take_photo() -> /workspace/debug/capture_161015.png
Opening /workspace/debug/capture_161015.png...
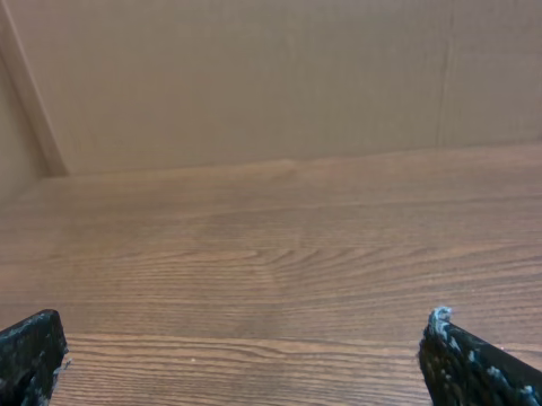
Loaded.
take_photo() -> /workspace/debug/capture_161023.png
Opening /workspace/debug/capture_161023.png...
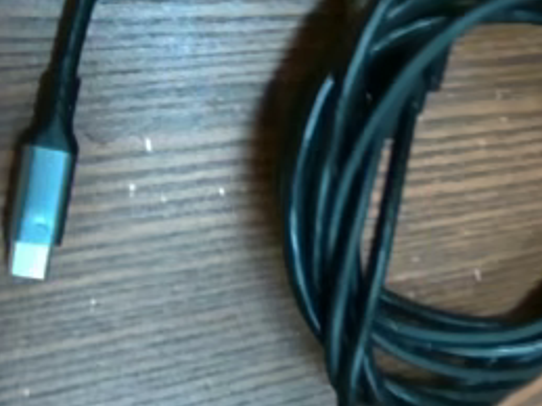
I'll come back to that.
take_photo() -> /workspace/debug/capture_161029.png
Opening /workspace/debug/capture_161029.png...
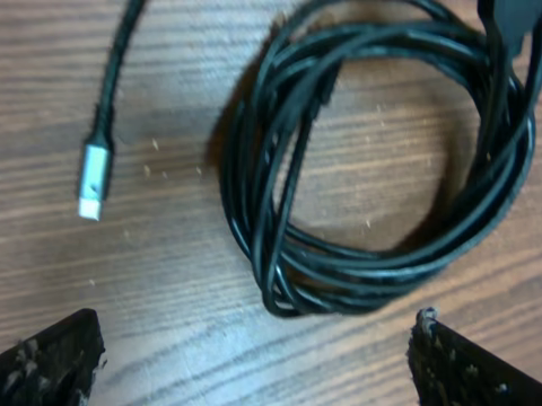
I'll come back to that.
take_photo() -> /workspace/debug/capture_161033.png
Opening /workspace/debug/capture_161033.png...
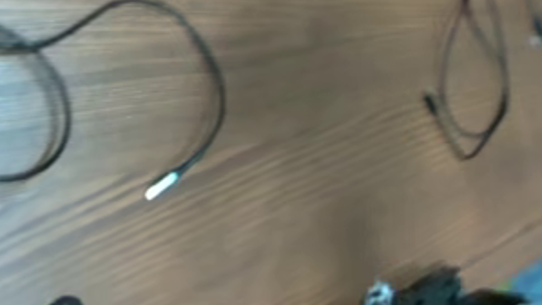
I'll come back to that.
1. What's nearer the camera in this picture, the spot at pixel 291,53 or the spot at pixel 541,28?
That's the spot at pixel 291,53.
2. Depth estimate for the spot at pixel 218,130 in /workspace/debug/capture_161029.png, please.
Around 14.7 centimetres.
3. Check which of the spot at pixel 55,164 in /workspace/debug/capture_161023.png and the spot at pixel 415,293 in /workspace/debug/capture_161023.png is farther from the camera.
The farther one is the spot at pixel 415,293 in /workspace/debug/capture_161023.png.
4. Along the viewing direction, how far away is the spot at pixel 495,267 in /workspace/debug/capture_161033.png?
About 81.8 centimetres.
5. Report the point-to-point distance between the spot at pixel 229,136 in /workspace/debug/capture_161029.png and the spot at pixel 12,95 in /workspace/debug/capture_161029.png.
They're about 8.1 centimetres apart.
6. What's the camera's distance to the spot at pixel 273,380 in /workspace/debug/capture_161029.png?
17.3 centimetres.
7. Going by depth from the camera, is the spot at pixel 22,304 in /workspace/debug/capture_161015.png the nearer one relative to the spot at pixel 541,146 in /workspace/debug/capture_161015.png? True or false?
True
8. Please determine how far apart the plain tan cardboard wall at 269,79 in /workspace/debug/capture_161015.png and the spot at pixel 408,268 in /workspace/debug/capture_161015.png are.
Roughly 35.9 centimetres in a straight line.
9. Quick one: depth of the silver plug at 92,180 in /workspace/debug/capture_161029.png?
It's roughly 13.6 centimetres from the lens.
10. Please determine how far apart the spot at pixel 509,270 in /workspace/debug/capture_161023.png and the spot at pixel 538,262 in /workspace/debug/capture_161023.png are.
That's roughly 1.1 centimetres.
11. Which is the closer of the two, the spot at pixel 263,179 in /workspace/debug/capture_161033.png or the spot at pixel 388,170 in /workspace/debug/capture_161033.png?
The spot at pixel 263,179 in /workspace/debug/capture_161033.png.
